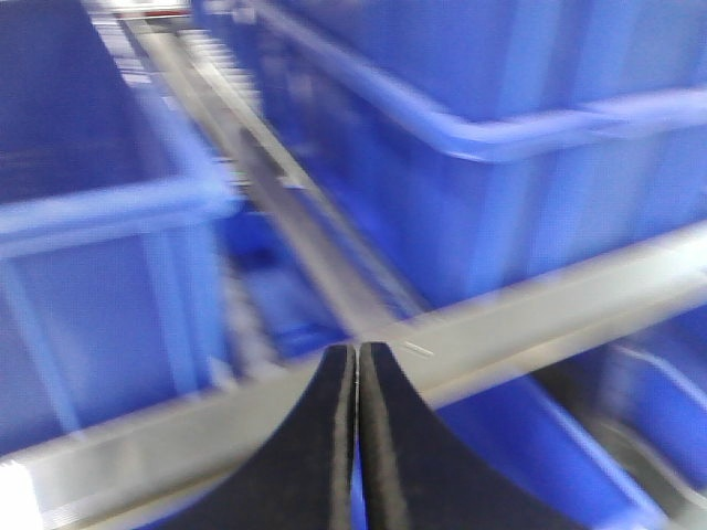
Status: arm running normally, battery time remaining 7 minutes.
Prompt: Which one's nearer, the metal crossbar at pixel <529, 319> or point <562, 30>?
Response: Point <562, 30> sits closer.

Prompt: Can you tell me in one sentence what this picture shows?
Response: A dark two-fingered gripper points toward a metal frame holding several blue plastic bins, with much of the view blurry.

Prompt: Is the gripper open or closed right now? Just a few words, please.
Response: Closed, or very nearly

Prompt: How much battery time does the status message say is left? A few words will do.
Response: 7 minutes

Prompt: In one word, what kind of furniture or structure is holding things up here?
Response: Rack

